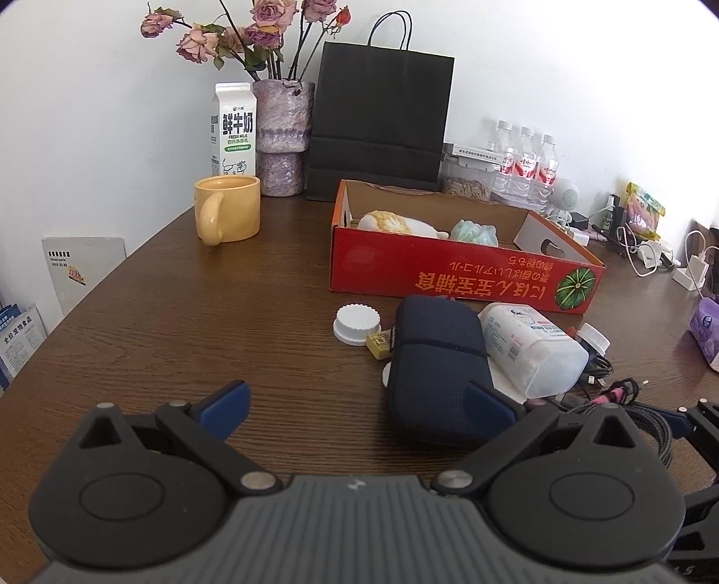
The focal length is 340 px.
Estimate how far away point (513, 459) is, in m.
0.07
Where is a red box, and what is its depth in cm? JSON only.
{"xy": [459, 276], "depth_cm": 33.3}
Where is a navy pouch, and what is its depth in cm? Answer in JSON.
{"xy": [436, 355], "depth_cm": 20.5}
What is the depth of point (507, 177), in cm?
67.7
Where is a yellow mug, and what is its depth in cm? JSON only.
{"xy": [227, 209], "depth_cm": 40.4}
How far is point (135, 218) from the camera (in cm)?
76.3
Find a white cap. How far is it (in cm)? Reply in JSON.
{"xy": [357, 318], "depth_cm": 28.1}
